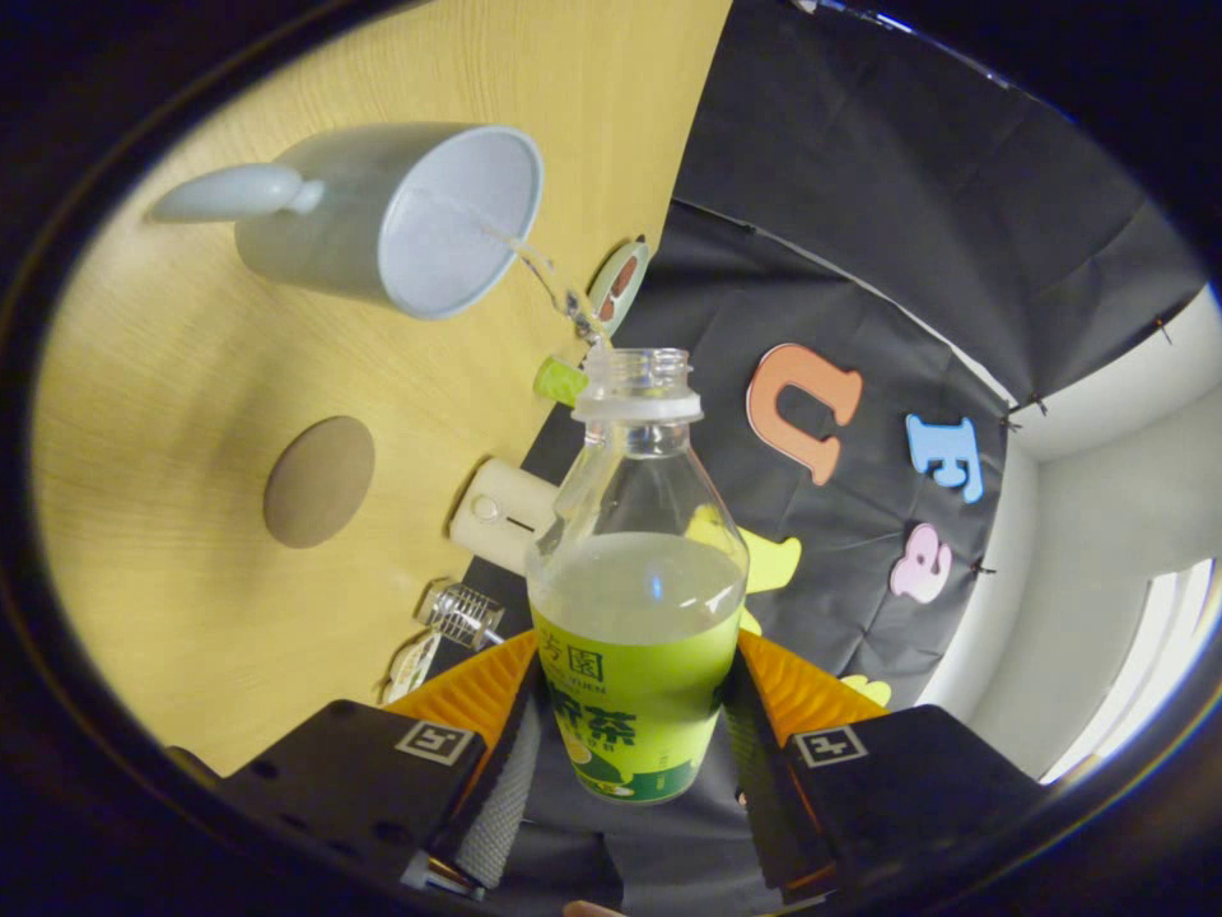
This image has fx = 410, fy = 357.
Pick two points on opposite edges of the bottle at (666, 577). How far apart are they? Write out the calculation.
Actual size ≈ 5.7 cm
Edges: (527, 561), (744, 587)
Size in pixels = sqrt((744 - 527)^2 + (587 - 561)^2) = 219 px
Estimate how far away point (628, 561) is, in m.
0.095
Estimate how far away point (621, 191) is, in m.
0.457
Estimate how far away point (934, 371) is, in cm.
95.6
